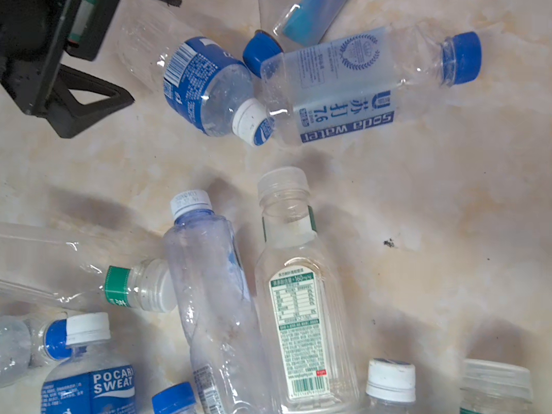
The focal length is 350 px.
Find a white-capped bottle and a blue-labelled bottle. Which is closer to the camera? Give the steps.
White-capped bottle: pixel (299, 290), depth ≈ 22.6 cm
Blue-labelled bottle: pixel (183, 66), depth ≈ 27.5 cm
Compare the depths: 22.6 < 27.5
Answer: white-capped bottle
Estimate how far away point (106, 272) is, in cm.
27.8
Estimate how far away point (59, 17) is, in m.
0.196
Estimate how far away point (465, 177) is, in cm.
27.5
